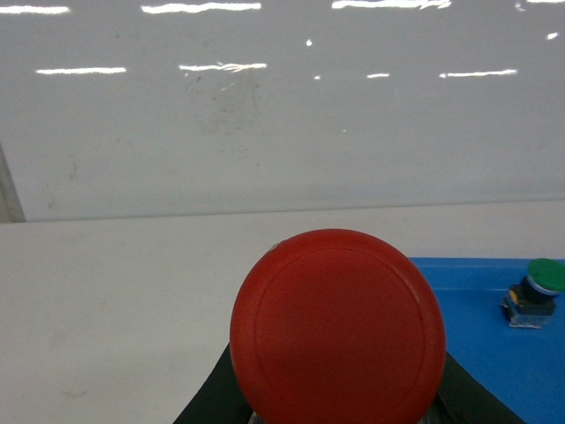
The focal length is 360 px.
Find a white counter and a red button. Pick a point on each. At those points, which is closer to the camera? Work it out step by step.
White counter: pixel (116, 292), depth ≈ 42.2 cm
Red button: pixel (337, 334), depth ≈ 6.3 cm
Comparison: 6.3 < 42.2
Closer: red button
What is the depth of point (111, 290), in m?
0.425
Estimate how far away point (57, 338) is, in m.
0.379
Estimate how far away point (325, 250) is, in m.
0.067
